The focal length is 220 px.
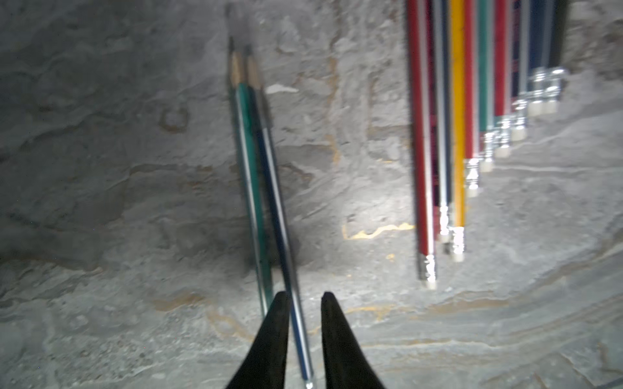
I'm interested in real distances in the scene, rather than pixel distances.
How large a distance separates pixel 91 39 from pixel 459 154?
17.4 centimetres

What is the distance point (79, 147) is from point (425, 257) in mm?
180

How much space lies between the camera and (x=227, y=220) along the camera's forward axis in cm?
11.2

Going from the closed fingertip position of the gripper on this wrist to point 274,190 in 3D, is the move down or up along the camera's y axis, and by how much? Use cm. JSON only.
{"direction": "up", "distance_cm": 4.8}

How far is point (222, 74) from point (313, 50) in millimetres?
43

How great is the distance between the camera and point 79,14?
0.304 ft

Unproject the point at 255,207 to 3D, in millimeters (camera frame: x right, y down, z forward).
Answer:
(-26, 11, 111)

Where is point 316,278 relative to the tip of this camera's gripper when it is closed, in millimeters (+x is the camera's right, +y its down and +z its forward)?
(6, -1, 25)

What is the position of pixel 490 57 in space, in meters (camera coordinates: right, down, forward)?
(0.084, -0.054, 0.099)

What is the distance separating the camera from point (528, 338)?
134 millimetres

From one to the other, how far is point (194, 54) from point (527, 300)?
8.58 inches

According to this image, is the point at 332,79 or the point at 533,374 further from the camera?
the point at 533,374

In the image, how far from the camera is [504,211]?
117 mm

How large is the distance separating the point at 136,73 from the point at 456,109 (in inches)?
5.76

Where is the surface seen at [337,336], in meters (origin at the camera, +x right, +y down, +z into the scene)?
(0.010, 0.046, 0.069)

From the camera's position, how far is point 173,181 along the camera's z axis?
107mm

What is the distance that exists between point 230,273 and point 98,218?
0.070 m

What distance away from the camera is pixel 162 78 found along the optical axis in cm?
9.9

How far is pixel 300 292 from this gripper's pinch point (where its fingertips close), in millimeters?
27

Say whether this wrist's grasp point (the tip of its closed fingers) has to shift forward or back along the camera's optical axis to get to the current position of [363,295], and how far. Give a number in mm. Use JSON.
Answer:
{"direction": "forward", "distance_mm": 28}

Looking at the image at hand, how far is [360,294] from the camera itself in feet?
0.405

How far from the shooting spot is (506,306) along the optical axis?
12.9 cm

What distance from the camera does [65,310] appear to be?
4.66 inches

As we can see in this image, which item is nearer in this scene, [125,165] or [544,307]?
[125,165]

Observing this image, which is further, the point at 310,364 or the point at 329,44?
the point at 310,364
